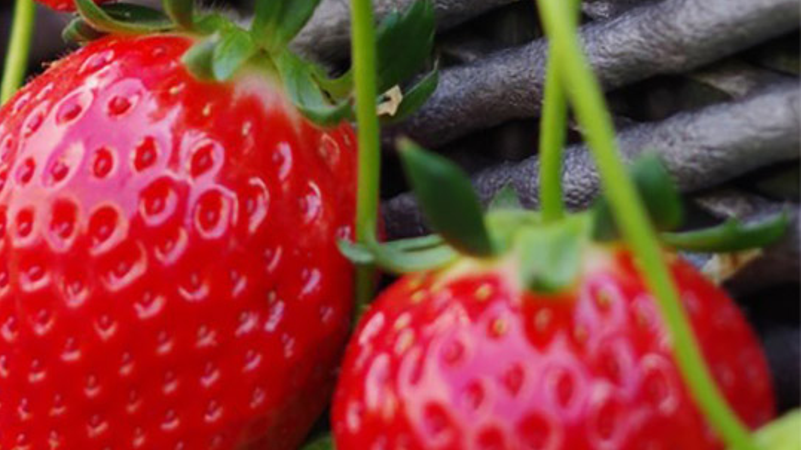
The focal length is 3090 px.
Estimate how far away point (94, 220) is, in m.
0.246
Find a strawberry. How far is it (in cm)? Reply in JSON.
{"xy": [146, 285], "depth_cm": 24.4}
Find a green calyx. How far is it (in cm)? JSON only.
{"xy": [534, 229], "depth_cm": 23.2}
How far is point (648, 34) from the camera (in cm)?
24.9
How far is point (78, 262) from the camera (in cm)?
24.6
